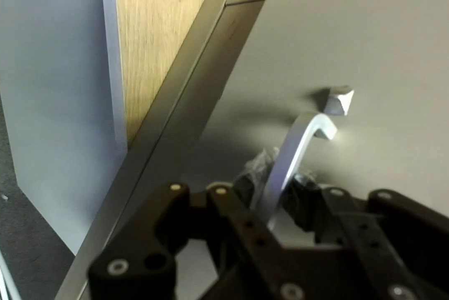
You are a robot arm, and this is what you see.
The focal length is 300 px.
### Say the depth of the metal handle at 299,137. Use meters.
0.147 m

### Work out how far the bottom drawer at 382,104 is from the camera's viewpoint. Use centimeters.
17.2 cm

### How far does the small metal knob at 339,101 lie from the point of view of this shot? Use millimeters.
180 mm

